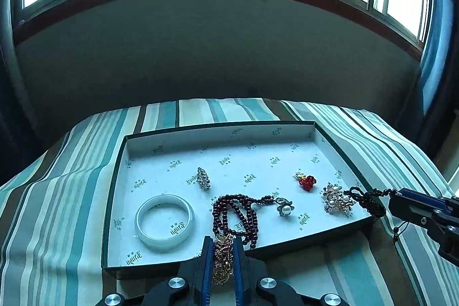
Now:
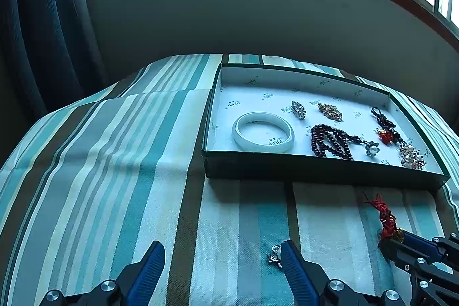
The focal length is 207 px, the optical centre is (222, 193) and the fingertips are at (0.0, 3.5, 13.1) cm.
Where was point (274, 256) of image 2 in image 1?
out of view
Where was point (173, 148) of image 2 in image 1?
[88, 248]
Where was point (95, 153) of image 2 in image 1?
[31, 253]
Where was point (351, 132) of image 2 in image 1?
[262, 192]
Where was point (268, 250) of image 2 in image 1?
out of view
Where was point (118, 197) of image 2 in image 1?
[56, 302]
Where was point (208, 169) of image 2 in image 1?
[115, 274]
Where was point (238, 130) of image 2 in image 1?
[138, 224]
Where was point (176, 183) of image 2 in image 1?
[95, 286]
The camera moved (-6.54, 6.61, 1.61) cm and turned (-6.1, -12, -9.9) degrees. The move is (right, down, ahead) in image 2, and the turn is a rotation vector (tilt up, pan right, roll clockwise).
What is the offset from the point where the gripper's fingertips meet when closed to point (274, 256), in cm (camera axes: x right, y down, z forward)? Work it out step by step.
In image 1: out of view, so can't triangulate
Estimated depth ~ 14.6 cm
Right of the camera ~ 3.9 cm
Down from the camera ~ 4.7 cm
From the fingertips = (right, down, depth) - fingertips = (3.9, 4.7, 14.6) - (0.0, 3.5, 13.1) = (3.9, 1.2, 1.5) cm
Would closing now pinch that exact spot? maybe
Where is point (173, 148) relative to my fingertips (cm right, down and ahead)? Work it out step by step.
In image 1: (88, 248)
Lens distortion: too large to triangulate
Estimated depth ~ 21.7 cm
Right of the camera ~ -5.4 cm
Down from the camera ~ -5.0 cm
From the fingertips = (right, down, depth) - fingertips = (-5.4, -5.0, 21.7) - (0.0, 3.5, 13.1) = (-5.4, -8.5, 8.6) cm
Would closing now pinch that exact spot? no
